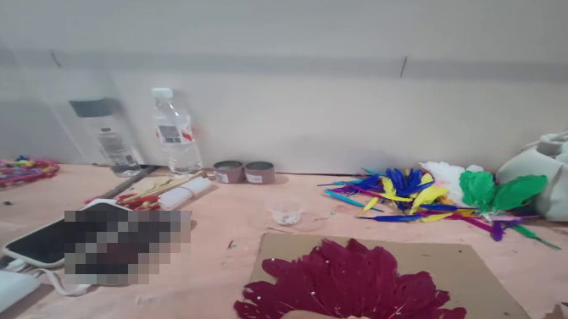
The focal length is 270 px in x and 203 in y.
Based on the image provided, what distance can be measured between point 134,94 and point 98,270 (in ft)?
1.486

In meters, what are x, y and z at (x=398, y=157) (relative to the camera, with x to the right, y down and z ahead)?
(0.265, -0.006, 0.634)

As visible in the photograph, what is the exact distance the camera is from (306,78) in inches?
26.62

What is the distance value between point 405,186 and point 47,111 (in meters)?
0.749

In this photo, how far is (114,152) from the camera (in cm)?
63.1

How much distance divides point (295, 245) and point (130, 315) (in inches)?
8.72

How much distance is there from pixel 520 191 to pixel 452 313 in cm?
34.5

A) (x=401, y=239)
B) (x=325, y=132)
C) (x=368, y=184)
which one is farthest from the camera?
(x=325, y=132)

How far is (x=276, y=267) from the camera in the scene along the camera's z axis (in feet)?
1.051

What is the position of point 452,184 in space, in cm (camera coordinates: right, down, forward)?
(33.9, 6.3, 52.2)

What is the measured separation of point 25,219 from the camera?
472mm

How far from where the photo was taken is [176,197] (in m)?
0.517

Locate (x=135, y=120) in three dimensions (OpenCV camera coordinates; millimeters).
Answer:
(-302, -94, 640)

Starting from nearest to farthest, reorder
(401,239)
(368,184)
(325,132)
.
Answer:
(401,239) → (368,184) → (325,132)

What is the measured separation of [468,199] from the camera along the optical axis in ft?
1.554

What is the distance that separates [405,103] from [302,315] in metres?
0.658

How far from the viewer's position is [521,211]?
1.500 feet

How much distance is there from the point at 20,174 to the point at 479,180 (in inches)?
37.34

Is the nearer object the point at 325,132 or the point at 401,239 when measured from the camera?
the point at 401,239

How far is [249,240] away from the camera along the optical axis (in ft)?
1.277

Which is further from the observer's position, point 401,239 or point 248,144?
point 248,144

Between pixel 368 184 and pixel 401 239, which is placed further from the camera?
pixel 368 184

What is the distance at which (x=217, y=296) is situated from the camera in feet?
0.907
